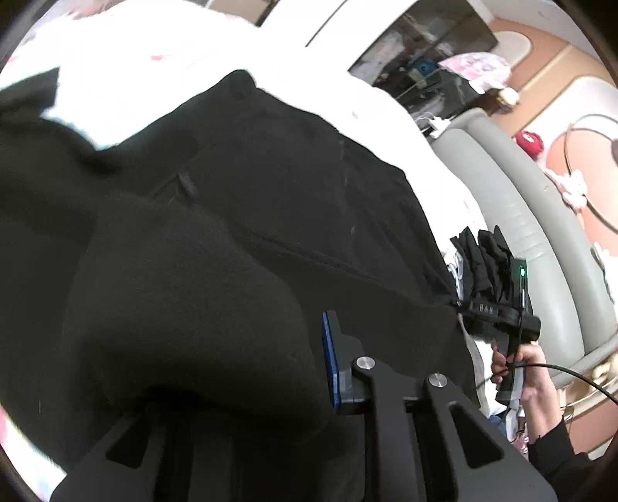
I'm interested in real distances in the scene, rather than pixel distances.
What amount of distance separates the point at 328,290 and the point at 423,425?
15.4 cm

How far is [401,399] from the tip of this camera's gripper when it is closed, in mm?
78

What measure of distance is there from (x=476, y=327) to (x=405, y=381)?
25.4 centimetres

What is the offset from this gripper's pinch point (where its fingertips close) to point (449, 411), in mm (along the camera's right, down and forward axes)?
(44, 12, -79)

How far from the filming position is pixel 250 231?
203 mm

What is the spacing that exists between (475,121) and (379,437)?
5.447 ft

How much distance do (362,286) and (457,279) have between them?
1.125ft

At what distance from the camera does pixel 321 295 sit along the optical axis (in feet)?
0.66

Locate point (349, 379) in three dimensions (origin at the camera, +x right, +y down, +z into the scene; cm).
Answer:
(1.5, 4.2, 7.3)

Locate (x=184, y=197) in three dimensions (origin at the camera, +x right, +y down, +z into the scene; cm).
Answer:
(-10.4, -5.2, 18.2)

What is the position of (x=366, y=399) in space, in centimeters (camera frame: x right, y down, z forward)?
(2.0, 4.6, 6.5)

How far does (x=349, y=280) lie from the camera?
22.1cm

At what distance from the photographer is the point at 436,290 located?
0.34 meters

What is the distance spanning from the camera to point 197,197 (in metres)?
0.19

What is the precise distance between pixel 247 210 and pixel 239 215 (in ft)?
0.04

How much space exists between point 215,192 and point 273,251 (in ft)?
0.26

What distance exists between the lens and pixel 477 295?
1.275 ft

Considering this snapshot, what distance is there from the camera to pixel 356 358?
0.267 ft

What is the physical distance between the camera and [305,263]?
0.21 m

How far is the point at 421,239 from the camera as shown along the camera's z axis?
1.272 ft
